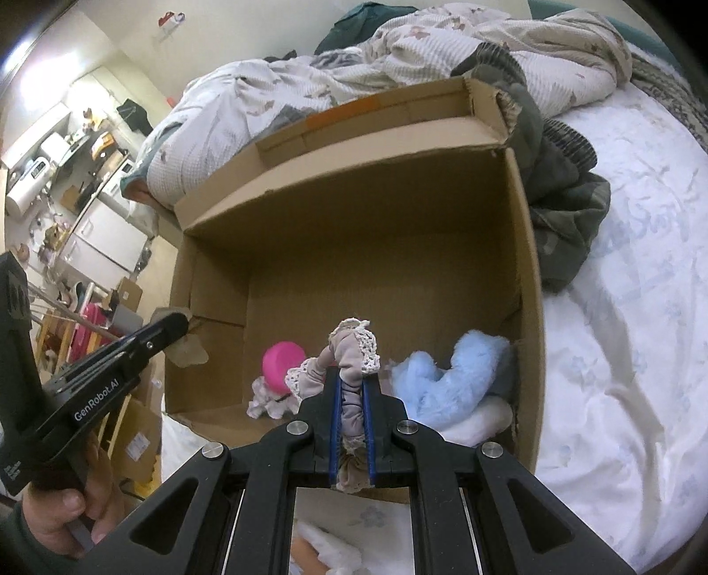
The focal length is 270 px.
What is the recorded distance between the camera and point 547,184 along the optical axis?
6.57 inches

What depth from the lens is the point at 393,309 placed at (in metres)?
0.229

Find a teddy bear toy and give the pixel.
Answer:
[318, 553]

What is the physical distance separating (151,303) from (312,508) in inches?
77.29

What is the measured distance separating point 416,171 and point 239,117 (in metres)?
0.512

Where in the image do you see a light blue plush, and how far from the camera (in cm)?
(447, 380), 14.3 cm

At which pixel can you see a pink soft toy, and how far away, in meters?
(283,360), 0.228 meters

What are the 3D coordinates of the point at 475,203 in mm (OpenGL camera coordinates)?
(88, 73, -170)

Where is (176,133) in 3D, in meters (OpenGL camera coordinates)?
(-0.377, 0.373, -0.406)

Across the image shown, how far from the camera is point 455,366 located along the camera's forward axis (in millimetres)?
142

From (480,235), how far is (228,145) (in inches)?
18.23

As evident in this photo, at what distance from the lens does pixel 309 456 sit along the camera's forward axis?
0.231 feet

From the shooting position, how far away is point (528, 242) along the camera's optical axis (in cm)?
10.1

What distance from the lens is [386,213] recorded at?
0.652 feet

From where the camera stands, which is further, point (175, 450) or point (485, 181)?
point (175, 450)

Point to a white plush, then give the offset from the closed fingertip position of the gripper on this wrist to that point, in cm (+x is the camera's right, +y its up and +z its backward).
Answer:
(484, 418), offset (7.4, -2.6, -0.2)

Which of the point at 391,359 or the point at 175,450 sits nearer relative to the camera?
the point at 391,359

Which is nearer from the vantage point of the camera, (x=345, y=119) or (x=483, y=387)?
(x=483, y=387)

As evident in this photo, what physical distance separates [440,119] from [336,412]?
0.303 metres

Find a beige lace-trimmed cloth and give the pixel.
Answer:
(352, 343)

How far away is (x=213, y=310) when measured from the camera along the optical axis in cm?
26.1

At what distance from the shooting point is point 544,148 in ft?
0.521
